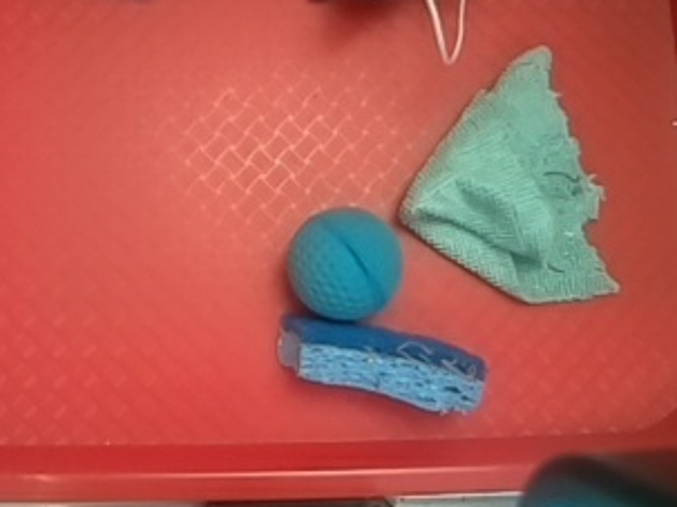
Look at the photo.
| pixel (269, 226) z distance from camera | 317 mm |
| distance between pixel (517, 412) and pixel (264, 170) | 149 mm |
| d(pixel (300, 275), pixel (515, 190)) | 98 mm |
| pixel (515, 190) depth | 319 mm |
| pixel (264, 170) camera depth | 319 mm |
